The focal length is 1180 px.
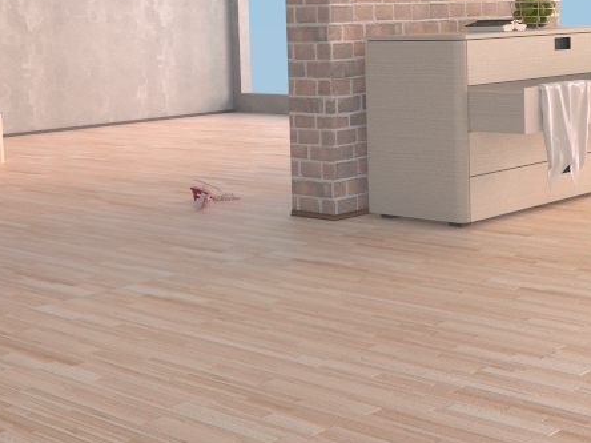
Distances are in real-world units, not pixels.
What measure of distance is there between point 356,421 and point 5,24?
5.62 metres

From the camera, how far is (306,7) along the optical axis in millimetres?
3906

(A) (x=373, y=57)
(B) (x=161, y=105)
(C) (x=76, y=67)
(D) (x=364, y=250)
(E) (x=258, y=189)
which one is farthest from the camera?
(B) (x=161, y=105)

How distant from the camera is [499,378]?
224 centimetres

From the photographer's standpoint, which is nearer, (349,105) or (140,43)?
(349,105)

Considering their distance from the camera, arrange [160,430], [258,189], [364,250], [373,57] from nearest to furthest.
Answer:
[160,430], [364,250], [373,57], [258,189]

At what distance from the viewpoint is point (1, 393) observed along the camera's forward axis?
2.27 meters

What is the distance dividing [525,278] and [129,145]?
12.5ft

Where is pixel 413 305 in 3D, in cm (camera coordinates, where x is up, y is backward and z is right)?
(-20, -281, 28)

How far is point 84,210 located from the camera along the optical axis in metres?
4.35

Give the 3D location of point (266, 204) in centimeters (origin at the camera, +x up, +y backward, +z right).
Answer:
(7, -435, -10)

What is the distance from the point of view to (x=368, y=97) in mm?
3918

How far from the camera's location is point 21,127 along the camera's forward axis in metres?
7.28

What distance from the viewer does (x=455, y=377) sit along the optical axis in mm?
2262

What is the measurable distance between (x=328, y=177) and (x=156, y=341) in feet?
4.87

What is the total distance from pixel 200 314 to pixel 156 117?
211 inches

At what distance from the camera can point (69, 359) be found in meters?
2.47

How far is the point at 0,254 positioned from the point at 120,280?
580 millimetres

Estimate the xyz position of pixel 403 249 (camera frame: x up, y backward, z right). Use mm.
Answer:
(-80, -3454, 316)

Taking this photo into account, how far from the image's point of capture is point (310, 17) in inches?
154

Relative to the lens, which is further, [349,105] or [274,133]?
[274,133]

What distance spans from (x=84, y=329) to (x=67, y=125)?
4.98m

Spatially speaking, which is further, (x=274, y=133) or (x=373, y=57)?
(x=274, y=133)
